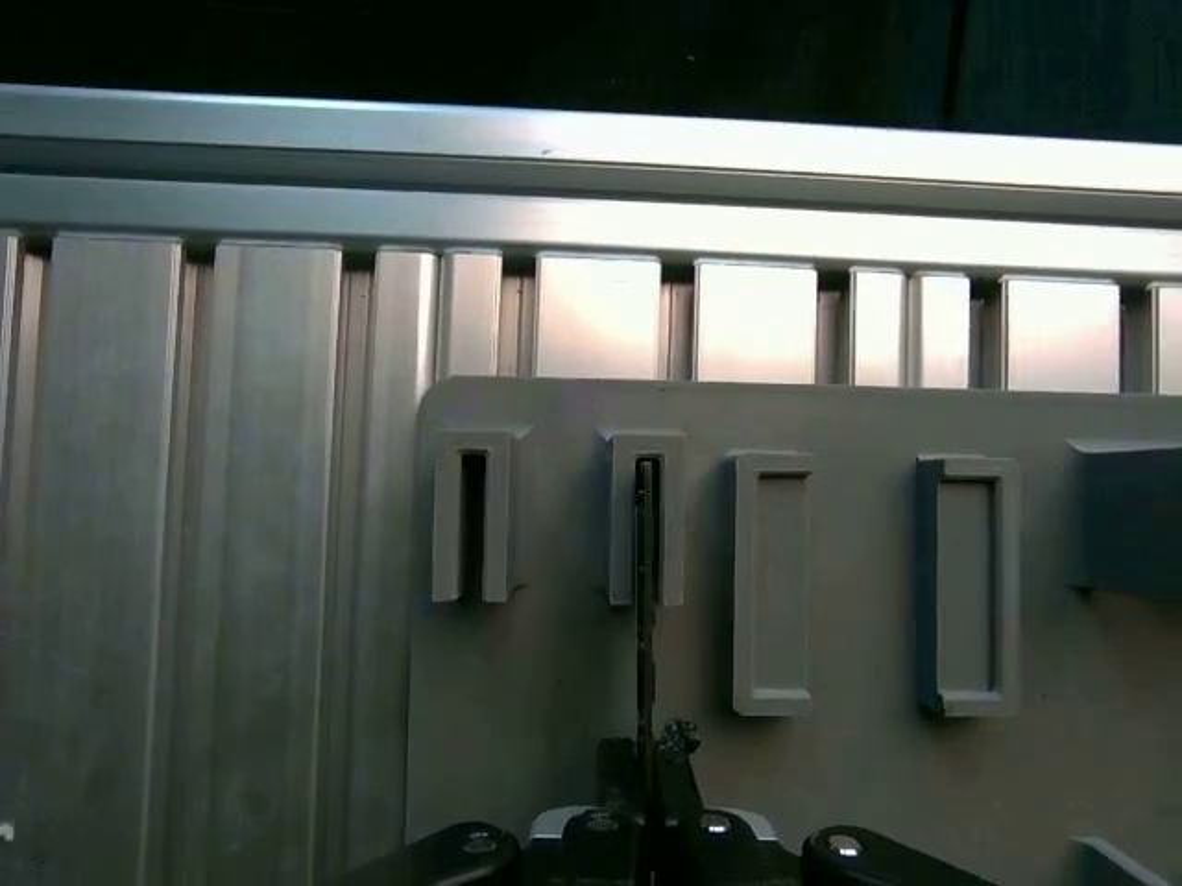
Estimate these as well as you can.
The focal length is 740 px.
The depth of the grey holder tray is 17.0 cm.
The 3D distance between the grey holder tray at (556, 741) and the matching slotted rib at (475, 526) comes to 5.5 cm.
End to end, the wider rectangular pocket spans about 5.8 cm.
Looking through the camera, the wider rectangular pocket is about 16.5 cm away.
